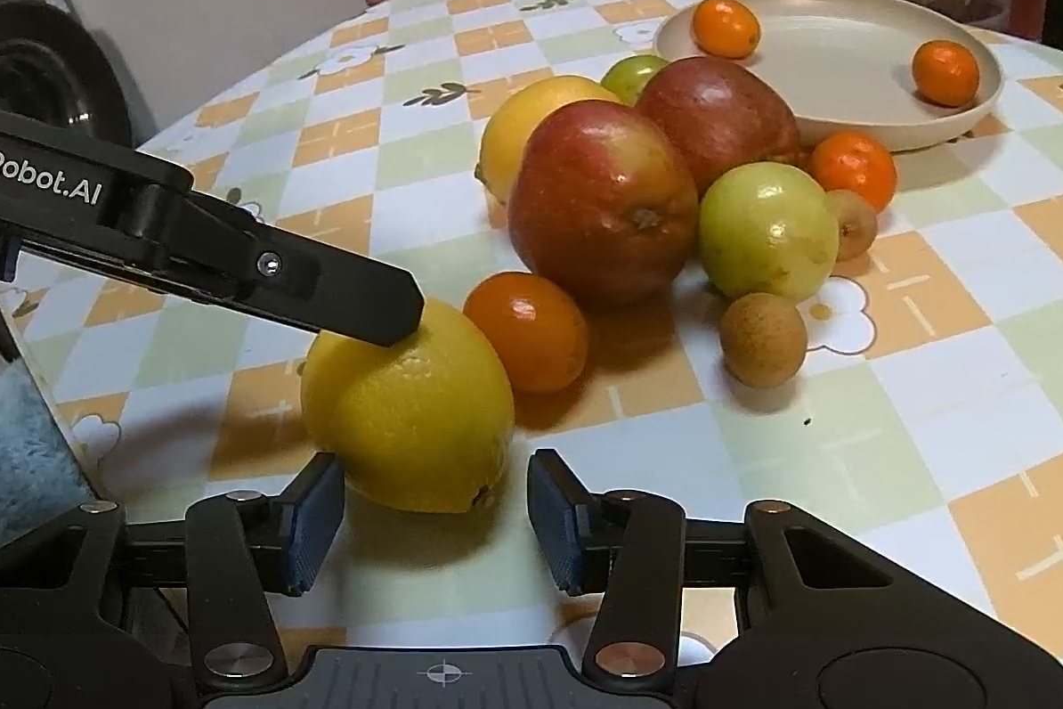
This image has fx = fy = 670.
> How wide do my fingers need to spread to hold the lemon at pixel (419,416)? Use a full sentence.
Side to side, the width of the lemon at pixel (419,416) is about 5.1 cm.
> Okay, the red apple at pixel (602,211) versus the lemon at pixel (419,416): which one's closer to the camera? Use a full sentence.
In the comparison between the red apple at pixel (602,211) and the lemon at pixel (419,416), the closer to the camera is the lemon.
> What's the z-distance of the beige plate from the camera? Use a full sentence.
The camera is separated from the beige plate by 31.4 cm.
